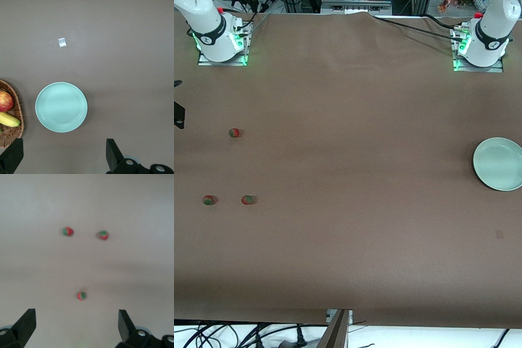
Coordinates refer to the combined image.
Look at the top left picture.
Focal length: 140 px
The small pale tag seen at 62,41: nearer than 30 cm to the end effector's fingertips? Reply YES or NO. NO
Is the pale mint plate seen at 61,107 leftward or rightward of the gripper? The pale mint plate seen at 61,107? left.
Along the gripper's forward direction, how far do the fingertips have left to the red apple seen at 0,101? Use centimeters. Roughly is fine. 31 cm forward.
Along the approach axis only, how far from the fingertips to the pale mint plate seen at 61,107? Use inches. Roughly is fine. About 15 in along the axis.
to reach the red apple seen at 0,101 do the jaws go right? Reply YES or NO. NO
